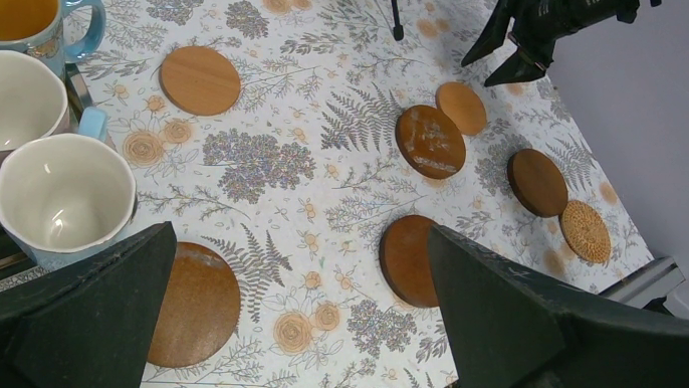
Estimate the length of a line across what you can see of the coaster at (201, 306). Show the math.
Real size ≈ 10.1 cm
Edges: (185, 366), (215, 254)
Size in the image = √((215 − 185)² + (366 − 254)²) = 116 px
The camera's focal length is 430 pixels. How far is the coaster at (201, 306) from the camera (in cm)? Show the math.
Depth = focal length × real size ÷ size in the image = 430 × 10.1 ÷ 116 = 37.4 cm
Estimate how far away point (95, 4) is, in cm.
38.2
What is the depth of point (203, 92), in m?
0.484
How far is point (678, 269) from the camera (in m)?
0.710
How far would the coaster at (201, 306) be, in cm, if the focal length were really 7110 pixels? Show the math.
Depth = focal length × real size ÷ size in the image = 7110 × 10.1 ÷ 116 = 619.1 cm
